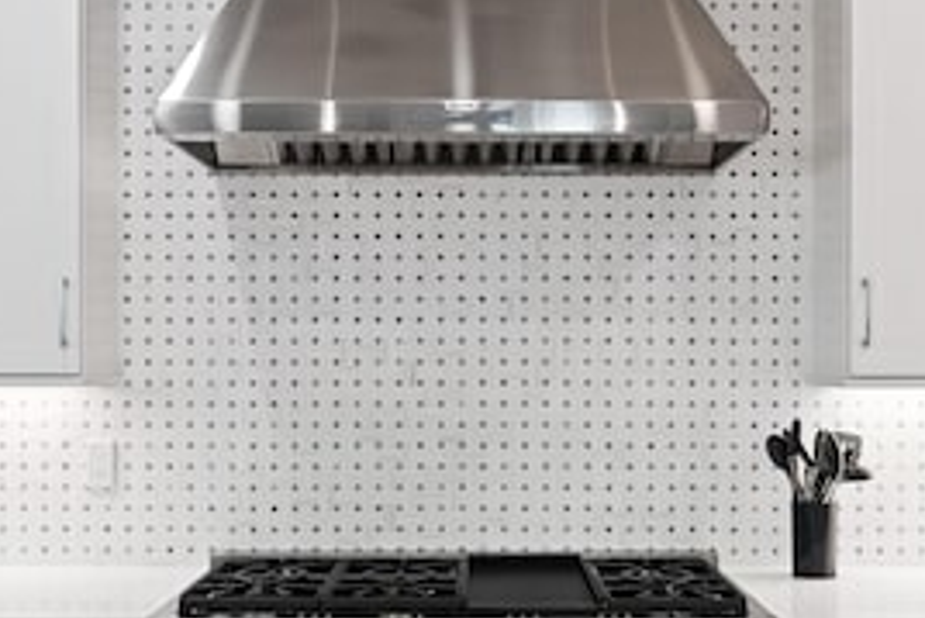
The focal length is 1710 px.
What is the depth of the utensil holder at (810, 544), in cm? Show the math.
Opposite edges: (812, 499), (812, 579)
Real span ≈ 16.7 cm
Apparent span = 579 - 499 = 80 px
Distance = focal length · real span / apparent span = 1710 · 16.7 / 80 = 357.0 cm
